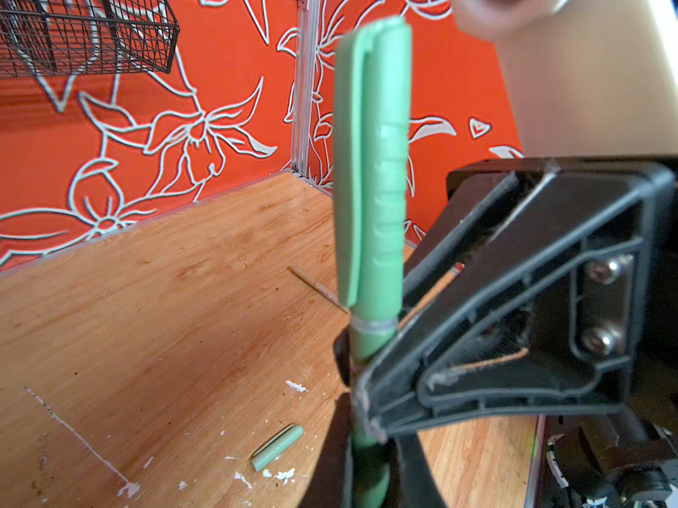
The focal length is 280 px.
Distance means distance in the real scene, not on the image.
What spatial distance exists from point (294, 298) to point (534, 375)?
0.434 meters

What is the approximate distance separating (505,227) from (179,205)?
0.692 m

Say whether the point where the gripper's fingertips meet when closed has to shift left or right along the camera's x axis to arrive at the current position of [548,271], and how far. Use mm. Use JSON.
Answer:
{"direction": "right", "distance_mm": 42}

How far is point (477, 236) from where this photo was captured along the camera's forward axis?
92mm

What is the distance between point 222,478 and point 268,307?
0.207m

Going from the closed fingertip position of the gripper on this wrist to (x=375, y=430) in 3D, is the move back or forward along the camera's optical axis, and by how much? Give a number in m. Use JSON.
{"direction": "back", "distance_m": 0.027}

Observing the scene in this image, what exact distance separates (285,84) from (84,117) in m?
0.393

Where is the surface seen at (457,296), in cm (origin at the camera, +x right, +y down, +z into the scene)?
(2.9, 0.9, 6.6)

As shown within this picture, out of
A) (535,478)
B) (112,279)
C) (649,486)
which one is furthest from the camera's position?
(112,279)

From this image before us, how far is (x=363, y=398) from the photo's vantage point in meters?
0.066

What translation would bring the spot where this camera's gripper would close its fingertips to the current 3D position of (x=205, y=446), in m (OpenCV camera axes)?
(-0.152, 0.148, 0.238)

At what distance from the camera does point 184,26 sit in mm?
489

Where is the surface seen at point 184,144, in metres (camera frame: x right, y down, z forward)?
(-0.301, -0.203, 0.587)

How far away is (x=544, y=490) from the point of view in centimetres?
33.0

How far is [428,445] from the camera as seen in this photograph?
13.99 inches

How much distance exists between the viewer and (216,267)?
0.515m

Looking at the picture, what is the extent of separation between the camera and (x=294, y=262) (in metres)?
0.550

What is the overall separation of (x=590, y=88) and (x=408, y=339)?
0.260ft

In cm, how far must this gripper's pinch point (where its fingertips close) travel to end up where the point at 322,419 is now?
30.6

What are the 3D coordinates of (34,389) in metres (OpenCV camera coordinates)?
(-0.334, 0.139, 0.356)

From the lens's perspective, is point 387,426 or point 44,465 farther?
point 44,465

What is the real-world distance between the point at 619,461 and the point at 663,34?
0.365 metres

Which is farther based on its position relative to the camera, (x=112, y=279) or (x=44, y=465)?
(x=112, y=279)

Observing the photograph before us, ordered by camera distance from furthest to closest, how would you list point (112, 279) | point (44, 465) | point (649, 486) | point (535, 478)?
point (112, 279) > point (535, 478) > point (44, 465) > point (649, 486)

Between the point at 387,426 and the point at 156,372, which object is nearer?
the point at 387,426

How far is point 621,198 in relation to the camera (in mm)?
59

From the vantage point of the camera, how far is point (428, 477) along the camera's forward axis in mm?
62
